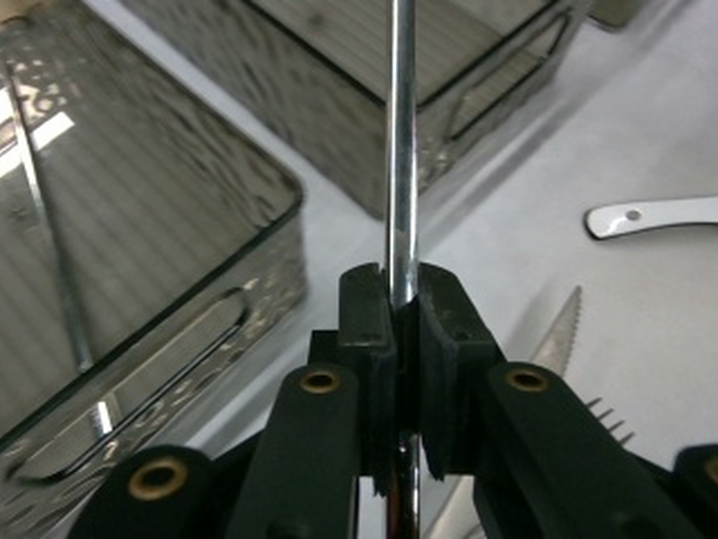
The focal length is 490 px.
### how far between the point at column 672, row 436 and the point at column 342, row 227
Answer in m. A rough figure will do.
0.17 metres

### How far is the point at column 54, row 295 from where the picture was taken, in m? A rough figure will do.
0.21 metres

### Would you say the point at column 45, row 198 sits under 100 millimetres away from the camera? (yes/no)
no

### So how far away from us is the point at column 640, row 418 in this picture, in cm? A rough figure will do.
20 centimetres

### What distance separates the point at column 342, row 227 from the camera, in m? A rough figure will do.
0.24 metres

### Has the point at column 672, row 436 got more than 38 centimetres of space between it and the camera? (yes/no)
no

